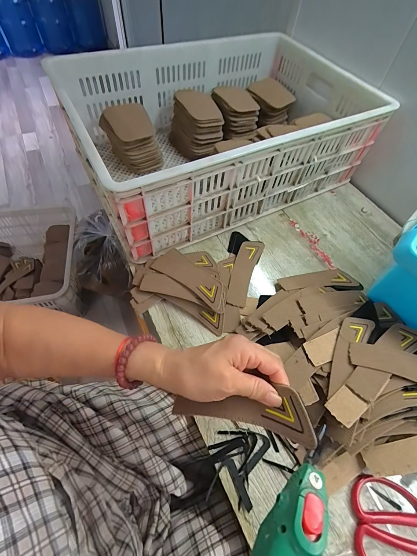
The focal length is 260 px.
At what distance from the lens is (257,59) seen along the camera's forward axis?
760 millimetres

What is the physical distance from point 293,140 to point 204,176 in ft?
0.59

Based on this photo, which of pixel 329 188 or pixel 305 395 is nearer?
pixel 305 395

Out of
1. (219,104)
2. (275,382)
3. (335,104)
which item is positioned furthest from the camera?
(219,104)

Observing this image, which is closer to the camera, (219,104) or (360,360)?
(360,360)

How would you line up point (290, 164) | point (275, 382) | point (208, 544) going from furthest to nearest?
point (290, 164)
point (208, 544)
point (275, 382)

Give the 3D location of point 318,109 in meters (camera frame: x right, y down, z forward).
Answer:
(0.298, -0.456, 0.703)

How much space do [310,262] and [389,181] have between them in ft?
1.01

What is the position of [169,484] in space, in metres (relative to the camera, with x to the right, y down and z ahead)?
(-0.054, 0.283, 0.357)

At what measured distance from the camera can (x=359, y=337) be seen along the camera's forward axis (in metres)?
0.39

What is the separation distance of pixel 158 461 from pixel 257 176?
49.6 centimetres

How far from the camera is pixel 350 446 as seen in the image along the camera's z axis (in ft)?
1.09

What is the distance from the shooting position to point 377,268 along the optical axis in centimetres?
54.9

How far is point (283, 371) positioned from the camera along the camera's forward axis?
24.8 centimetres

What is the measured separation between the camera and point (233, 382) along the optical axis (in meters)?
0.23

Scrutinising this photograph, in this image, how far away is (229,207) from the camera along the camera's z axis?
0.52 meters

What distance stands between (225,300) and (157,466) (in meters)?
0.26

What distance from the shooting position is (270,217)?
609mm

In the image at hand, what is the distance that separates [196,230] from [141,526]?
1.597 ft

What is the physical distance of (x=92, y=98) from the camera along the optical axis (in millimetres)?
638

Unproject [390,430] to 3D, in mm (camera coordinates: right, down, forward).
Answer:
(242, 203, 346)

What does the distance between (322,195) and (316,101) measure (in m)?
0.26

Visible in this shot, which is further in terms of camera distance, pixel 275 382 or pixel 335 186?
pixel 335 186
